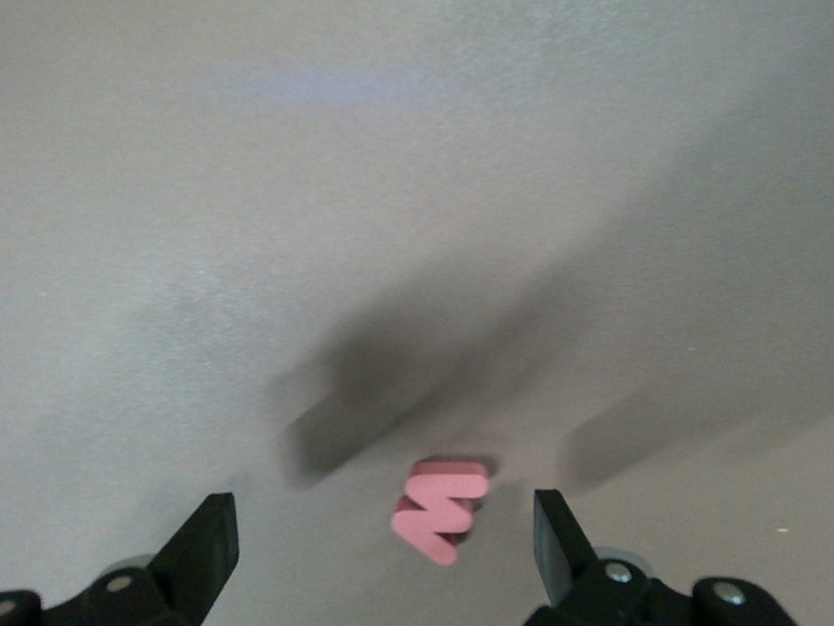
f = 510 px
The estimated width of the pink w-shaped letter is 2.4cm.
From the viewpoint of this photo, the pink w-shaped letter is 16.0cm away.
